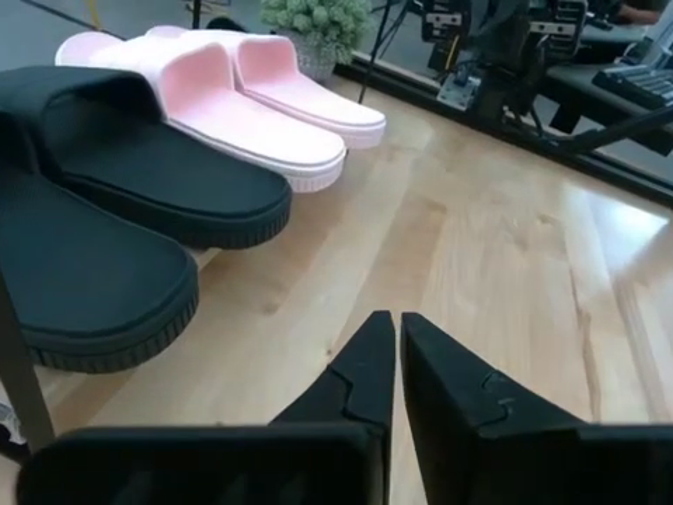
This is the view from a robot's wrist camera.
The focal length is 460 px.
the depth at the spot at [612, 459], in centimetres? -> 3.4 centimetres.
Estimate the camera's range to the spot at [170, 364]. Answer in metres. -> 0.265 metres.
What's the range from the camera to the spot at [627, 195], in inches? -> 26.1 inches.
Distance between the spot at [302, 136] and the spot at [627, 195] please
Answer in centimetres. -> 55.6 centimetres.
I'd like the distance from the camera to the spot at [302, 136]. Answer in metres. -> 0.364 metres.
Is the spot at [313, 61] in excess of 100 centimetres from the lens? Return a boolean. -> False
